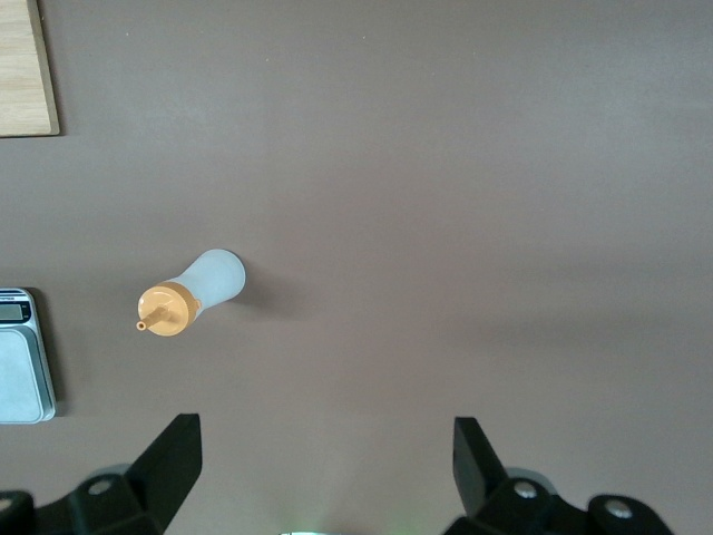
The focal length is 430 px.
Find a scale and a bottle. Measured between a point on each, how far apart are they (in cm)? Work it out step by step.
Scale: pixel (26, 383), depth: about 60.2 cm
Bottle: pixel (214, 279), depth: about 49.8 cm
Gap in the image plane: about 33.7 cm
Depth gap = 60.2 - 49.8 = 10.4 cm
Straight-line distance = sqrt(gap in the image plane^2 + depth gap^2) = sqrt(33.7^2 + 10.4^2) = 35.3 cm
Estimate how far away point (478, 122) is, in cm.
52.1
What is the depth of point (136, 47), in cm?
52.4
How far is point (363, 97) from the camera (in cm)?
52.2
